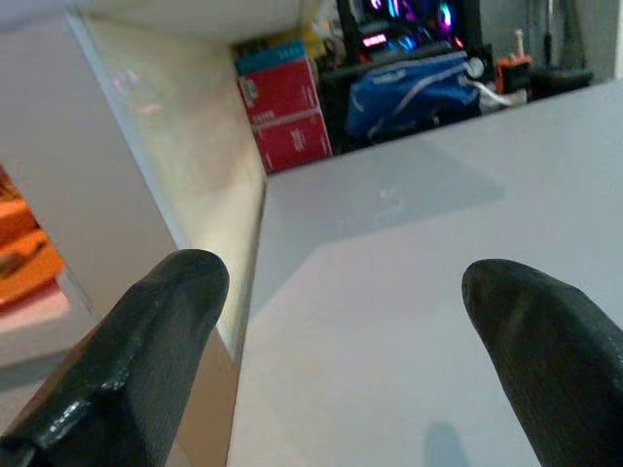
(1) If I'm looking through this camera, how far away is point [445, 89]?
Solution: about 85.0cm
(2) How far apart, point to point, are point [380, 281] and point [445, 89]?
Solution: about 64.2cm
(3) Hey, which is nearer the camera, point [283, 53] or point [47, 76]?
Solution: point [47, 76]
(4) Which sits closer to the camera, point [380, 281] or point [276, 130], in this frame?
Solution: point [380, 281]
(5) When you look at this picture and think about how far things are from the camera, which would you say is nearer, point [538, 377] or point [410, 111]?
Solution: point [538, 377]
